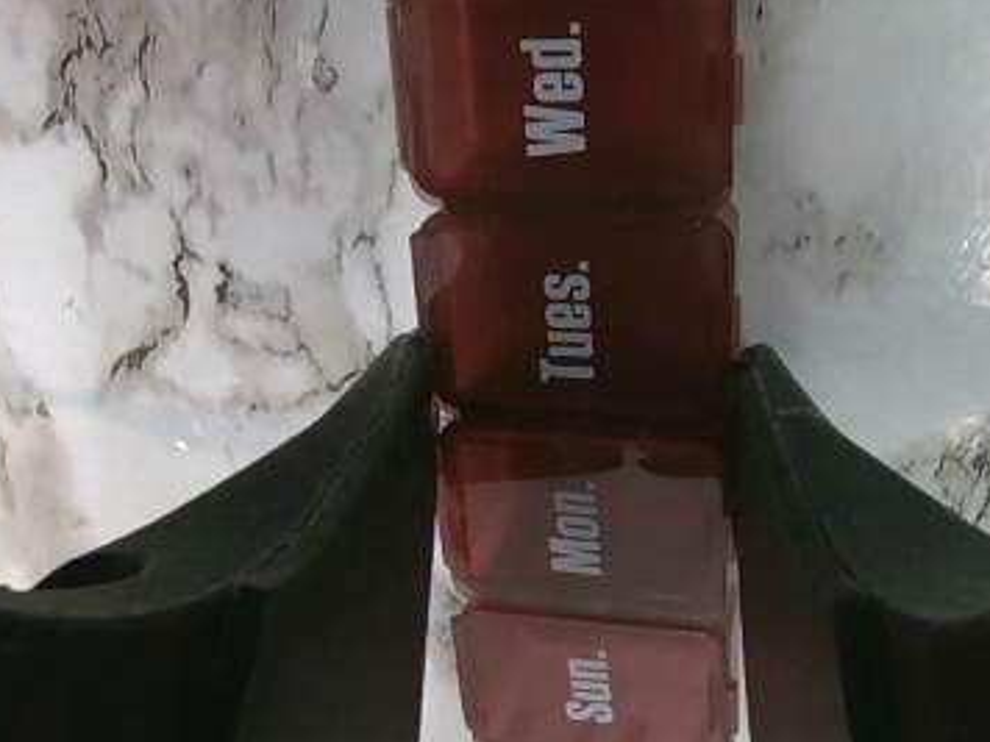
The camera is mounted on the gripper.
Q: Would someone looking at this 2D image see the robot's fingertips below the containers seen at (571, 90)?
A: yes
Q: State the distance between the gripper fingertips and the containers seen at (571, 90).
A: 0.044 metres
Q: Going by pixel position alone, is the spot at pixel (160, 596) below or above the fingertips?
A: below
